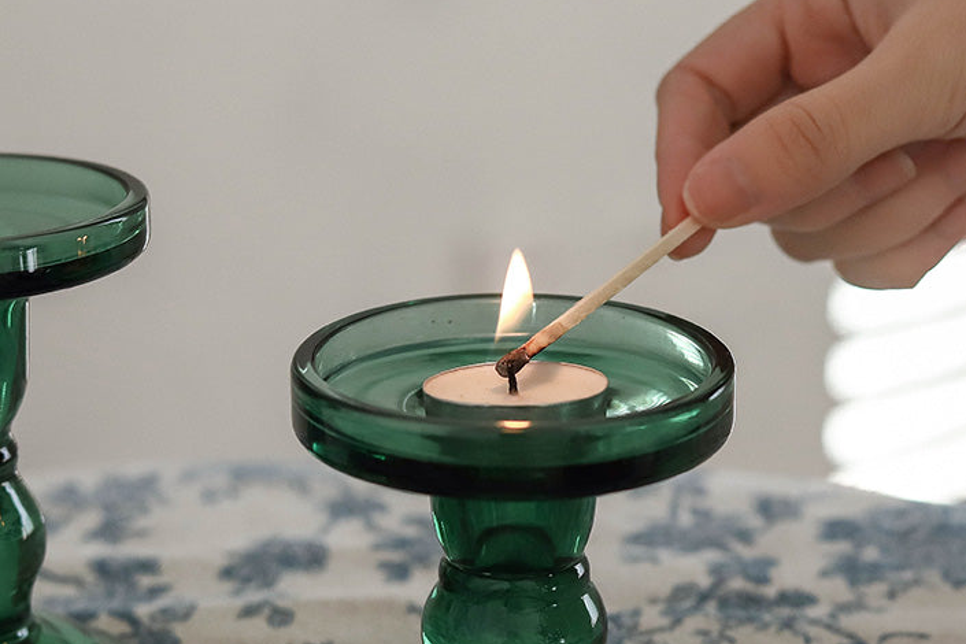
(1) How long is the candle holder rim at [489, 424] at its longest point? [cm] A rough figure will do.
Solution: 9 centimeters
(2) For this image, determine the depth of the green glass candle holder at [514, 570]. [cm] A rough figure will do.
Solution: 47 centimeters
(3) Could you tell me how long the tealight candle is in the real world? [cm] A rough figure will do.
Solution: 4 centimeters
